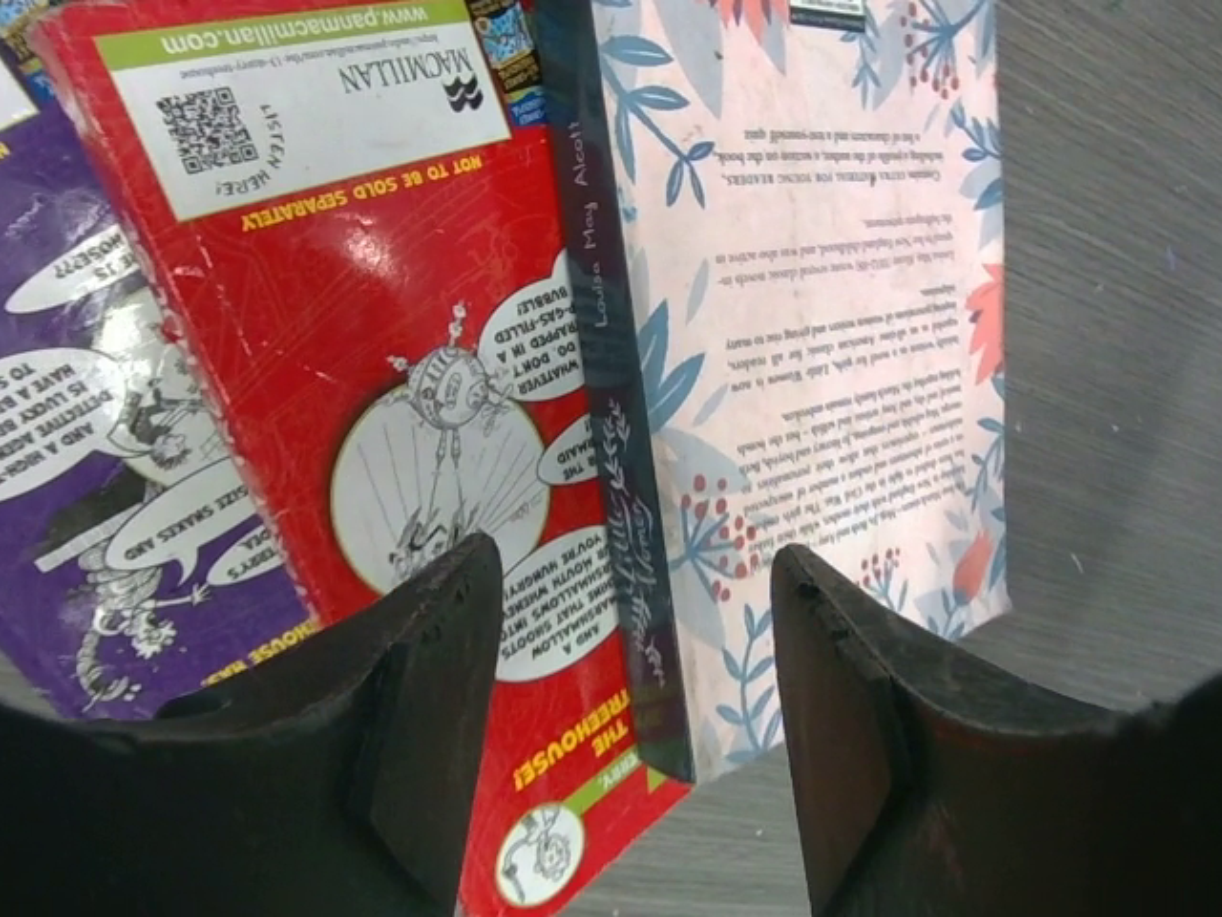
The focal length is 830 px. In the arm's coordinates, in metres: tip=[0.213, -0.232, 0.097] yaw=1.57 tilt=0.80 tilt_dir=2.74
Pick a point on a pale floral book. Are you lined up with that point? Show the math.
Pale floral book: pixel (778, 128)
Spot straight below the gripper: (569, 519)
Offset right in the image: about 0.047 m
Offset up in the image: about 0.086 m
Image right, in the arm's axes = (cos(yaw), sin(yaw)) = (cos(1.57), sin(1.57)) = (0.001, 1.000)
Image up, in the arm's axes = (-sin(yaw), cos(yaw)) = (-1.000, 0.001)
Move = offset right * image right + offset up * image up = 0.047 * (0.001, 1.000) + 0.086 * (-1.000, 0.001) = (-0.086, 0.047) m
Goal = tip + move = (0.213, -0.232) + (-0.086, 0.047) = (0.127, -0.185) m
Length of the move = sqrt((-0.086)^2 + 0.047^2) = 0.098 m
Lined up (within 0.02 m)? 0.098 >= 0.02, so no
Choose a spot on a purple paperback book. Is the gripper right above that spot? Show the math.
Purple paperback book: pixel (35, 453)
Spot straight below the gripper: (569, 519)
Offset right in the image: about -0.105 m
Offset up in the image: about 0.017 m
Image right, in the arm's axes = (cos(yaw), sin(yaw)) = (cos(1.57), sin(1.57)) = (0.001, 1.000)
Image up, in the arm's axes = (-sin(yaw), cos(yaw)) = (-1.000, 0.001)
Move = offset right * image right + offset up * image up = -0.105 * (0.001, 1.000) + 0.017 * (-1.000, 0.001) = (-0.017, -0.105) m
Goal = tip + move = (0.213, -0.232) + (-0.017, -0.105) = (0.196, -0.337) m
Length of the move = sqrt((-0.017)^2 + (-0.105)^2) = 0.106 m
Lined up (within 0.02 m)? 0.106 >= 0.02, so no
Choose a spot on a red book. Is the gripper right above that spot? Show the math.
Red book: pixel (316, 142)
Spot straight below the gripper: (569, 519)
Offset right in the image: about -0.049 m
Offset up in the image: about 0.075 m
Image right, in the arm's axes = (cos(yaw), sin(yaw)) = (cos(1.57), sin(1.57)) = (0.001, 1.000)
Image up, in the arm's axes = (-sin(yaw), cos(yaw)) = (-1.000, 0.001)
Move = offset right * image right + offset up * image up = -0.049 * (0.001, 1.000) + 0.075 * (-1.000, 0.001) = (-0.075, -0.049) m
Goal = tip + move = (0.213, -0.232) + (-0.075, -0.049) = (0.138, -0.281) m
Length of the move = sqrt((-0.075)^2 + (-0.049)^2) = 0.090 m
Lined up (within 0.02 m)? 0.090 >= 0.02, so no
